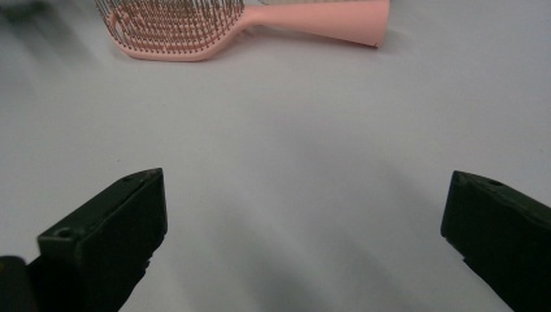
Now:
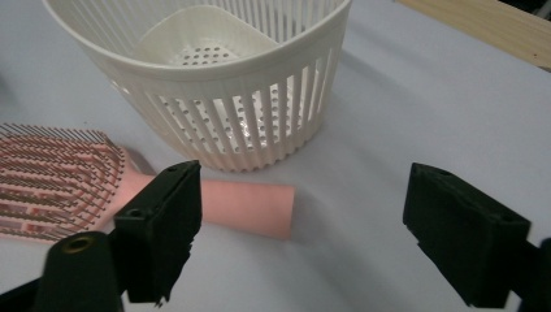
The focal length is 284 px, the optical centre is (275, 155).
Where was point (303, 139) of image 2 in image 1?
out of view
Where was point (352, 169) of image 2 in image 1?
[426, 18]
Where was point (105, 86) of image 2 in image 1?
out of view
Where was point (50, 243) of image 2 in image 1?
[180, 63]
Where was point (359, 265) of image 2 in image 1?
[441, 66]
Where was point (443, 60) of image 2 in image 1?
out of view
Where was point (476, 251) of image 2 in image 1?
on the gripper
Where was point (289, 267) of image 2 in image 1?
[381, 68]
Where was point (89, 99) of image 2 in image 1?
out of view
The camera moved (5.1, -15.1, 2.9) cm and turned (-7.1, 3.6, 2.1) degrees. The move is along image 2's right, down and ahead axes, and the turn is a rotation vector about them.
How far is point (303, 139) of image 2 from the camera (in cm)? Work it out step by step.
Match in image 1: out of view, so can't triangulate
Depth ≈ 18.3 cm
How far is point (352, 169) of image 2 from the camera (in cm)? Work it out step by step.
Match in image 1: (426, 18)
Lens distortion: small
With the camera's turn undone = (426, 18) rotated by (7.1, -3.6, -2.1) degrees = (408, -29)
Parallax in y = -29 − 169 = -198 px
Pixels from centre = -29 − 155 = -184 px
Depth = (focal length × move down − pixels from centre × move ahead) ÷ parallax = (284 × (-15.1) − (-184) × 2.9) ÷ (-198) = (-4288.4 − (-533.6)) ÷ (-198) = -3754.8 ÷ (-198) = 19.0 cm
